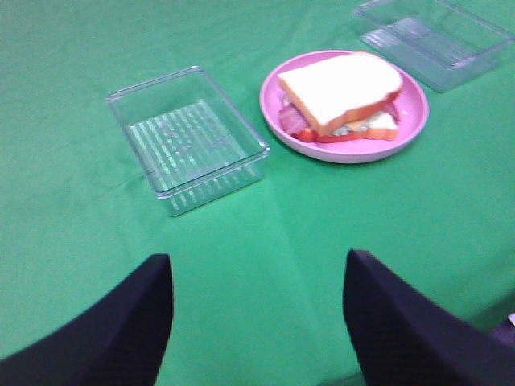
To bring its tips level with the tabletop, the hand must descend 10in.
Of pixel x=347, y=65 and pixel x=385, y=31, pixel x=385, y=31 is lower.
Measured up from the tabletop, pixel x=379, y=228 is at 0in.
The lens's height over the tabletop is 14in.
